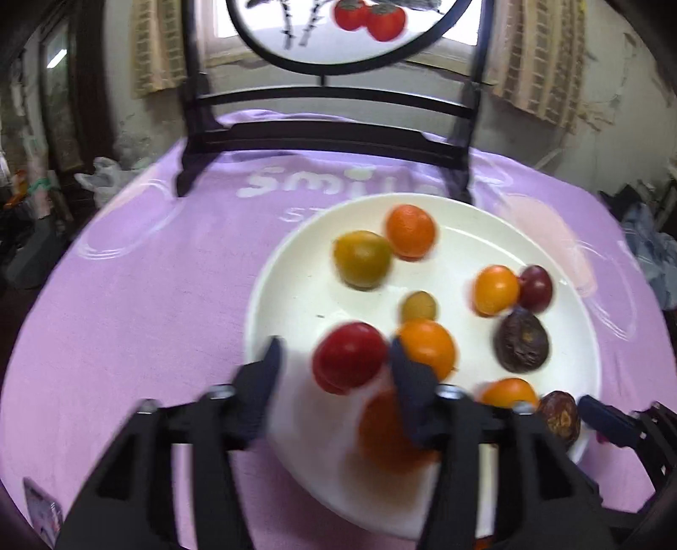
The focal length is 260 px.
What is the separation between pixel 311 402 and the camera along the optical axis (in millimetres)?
130

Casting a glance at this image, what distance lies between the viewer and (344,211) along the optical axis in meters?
0.201

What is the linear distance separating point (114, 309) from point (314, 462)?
0.647ft

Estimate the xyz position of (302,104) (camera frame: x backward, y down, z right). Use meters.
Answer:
(-0.768, -0.617, -0.114)

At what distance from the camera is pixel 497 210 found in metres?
0.263

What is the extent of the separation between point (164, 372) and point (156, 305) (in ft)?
0.190

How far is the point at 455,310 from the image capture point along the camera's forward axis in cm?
17.5

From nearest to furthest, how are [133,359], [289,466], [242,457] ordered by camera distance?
[289,466] < [242,457] < [133,359]

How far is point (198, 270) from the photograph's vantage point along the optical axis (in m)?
0.192

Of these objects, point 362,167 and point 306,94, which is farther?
point 362,167

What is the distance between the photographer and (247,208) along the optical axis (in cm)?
24.2

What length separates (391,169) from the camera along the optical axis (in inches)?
11.63

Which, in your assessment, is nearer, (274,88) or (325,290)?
(325,290)

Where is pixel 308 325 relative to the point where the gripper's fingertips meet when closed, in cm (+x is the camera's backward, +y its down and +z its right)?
(-3.1, -0.6, -1.6)

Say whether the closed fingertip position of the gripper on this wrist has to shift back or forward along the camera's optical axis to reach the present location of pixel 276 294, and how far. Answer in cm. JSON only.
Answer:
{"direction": "forward", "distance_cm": 2.5}

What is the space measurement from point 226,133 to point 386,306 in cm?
30.0

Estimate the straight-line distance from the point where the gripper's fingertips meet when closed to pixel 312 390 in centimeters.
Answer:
3.0

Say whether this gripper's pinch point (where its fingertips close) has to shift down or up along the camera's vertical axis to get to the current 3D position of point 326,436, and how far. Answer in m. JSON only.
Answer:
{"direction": "down", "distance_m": 0.047}

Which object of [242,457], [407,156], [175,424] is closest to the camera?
[175,424]

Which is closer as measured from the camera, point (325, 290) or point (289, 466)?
point (289, 466)

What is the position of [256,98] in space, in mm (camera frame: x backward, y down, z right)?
(-245, -214, -92)

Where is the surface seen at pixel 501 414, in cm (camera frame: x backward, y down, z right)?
(-6.0, 4.2, 5.2)

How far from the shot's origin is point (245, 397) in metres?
0.075

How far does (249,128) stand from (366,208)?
20.6cm

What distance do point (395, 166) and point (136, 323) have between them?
323 mm

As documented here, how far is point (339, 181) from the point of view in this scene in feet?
0.902

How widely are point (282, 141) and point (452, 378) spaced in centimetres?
30.9
